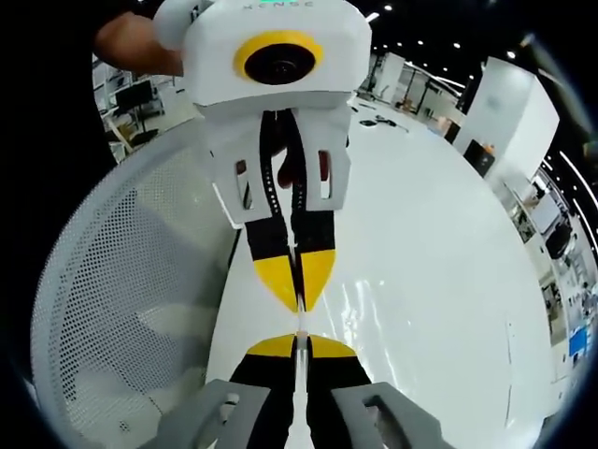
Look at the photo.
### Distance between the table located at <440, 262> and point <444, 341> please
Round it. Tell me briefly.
Roughly 0.15 m.

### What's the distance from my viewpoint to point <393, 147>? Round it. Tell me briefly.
I'd estimate 0.60 m.

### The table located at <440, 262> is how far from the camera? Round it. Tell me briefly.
0.30 m, roughly.

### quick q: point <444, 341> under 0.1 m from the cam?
no

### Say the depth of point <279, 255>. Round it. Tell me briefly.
It's 0.12 m away.

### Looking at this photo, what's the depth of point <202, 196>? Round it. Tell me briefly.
Point <202, 196> sits about 0.24 m away.

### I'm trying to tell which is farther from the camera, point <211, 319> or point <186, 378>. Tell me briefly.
It would be point <211, 319>.

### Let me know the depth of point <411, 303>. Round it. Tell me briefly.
0.25 m.

